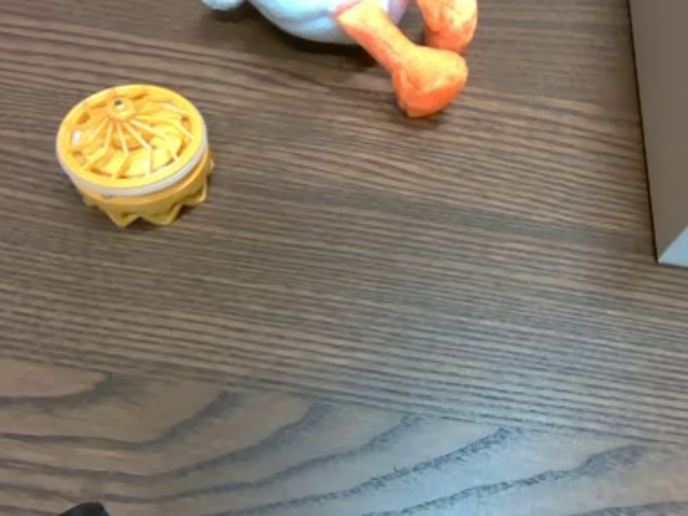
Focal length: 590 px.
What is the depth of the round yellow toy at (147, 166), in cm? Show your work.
Actual size ≈ 5.0 cm
Edge pixels: (98, 92), (177, 211)
Size in the image = √((177 − 98)² + (211 − 92)²) = 143 px
Distance from the camera = focal length × actual size / size in the image = 590 × 5.0 / 143 = 20.6 cm
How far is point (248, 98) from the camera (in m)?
0.254
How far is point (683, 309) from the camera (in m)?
0.231
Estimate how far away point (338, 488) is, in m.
0.185
